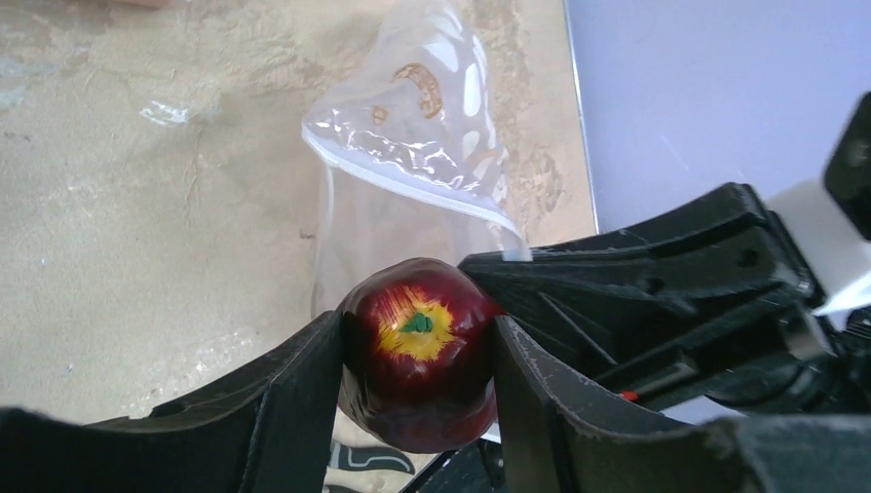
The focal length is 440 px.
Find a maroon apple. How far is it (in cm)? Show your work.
Pixel: (418, 313)
Endpoints: (421, 258), (421, 452)
Apparent size = 452 - 258 = 194 px
True size ≈ 6.4 cm
Distance = focal length · true size / apparent size = 440 · 6.4 / 194 = 14.5 cm
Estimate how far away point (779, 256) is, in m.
0.152
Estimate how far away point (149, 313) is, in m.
0.260
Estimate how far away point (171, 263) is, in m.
0.266
